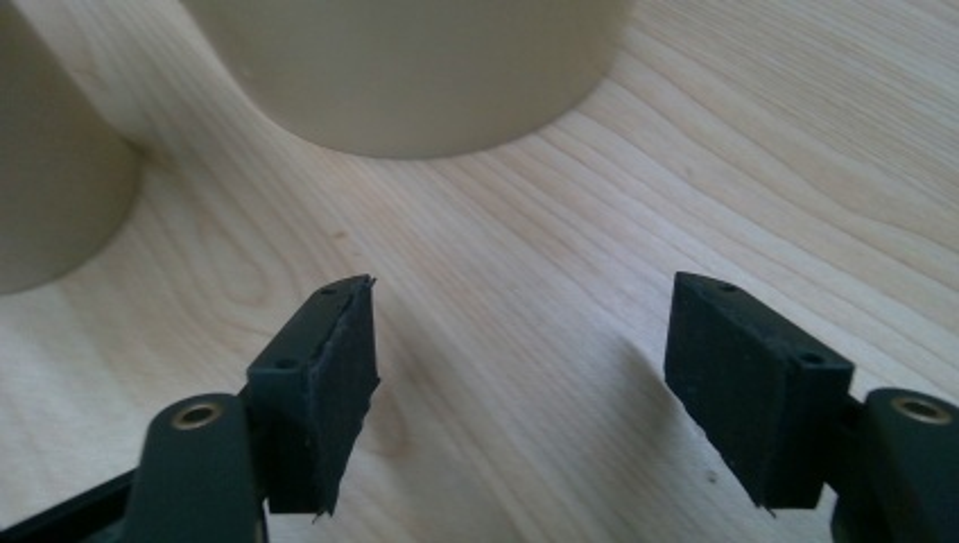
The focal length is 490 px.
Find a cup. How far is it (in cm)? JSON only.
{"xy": [390, 78], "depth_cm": 11.0}
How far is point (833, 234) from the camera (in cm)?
12.5
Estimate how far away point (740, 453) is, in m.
0.072
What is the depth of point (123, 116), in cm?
14.7
